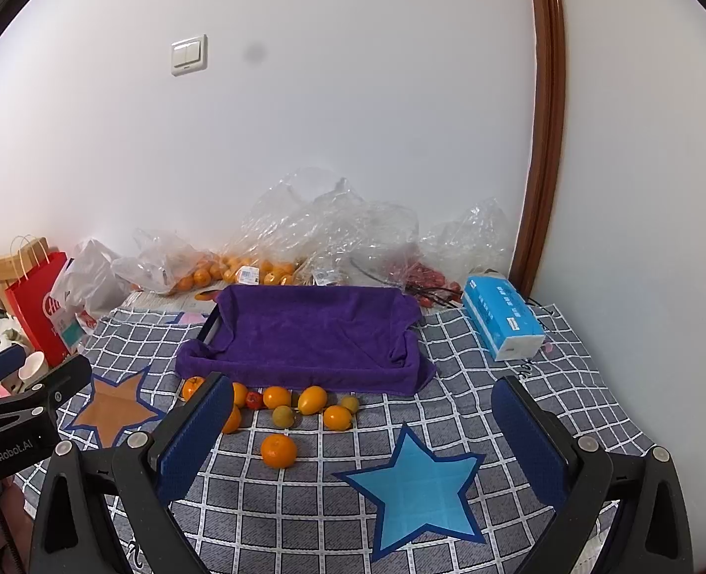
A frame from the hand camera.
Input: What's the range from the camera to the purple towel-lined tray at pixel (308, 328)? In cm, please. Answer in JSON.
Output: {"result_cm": 49.8}
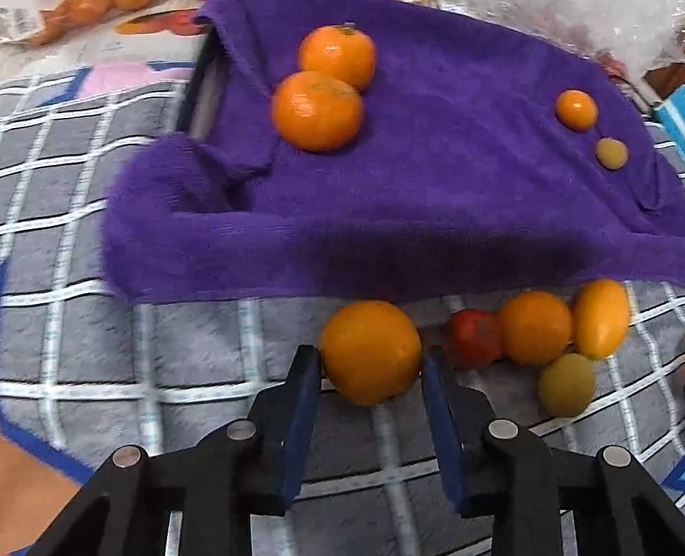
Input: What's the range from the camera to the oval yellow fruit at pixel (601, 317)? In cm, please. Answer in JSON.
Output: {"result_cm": 14.7}
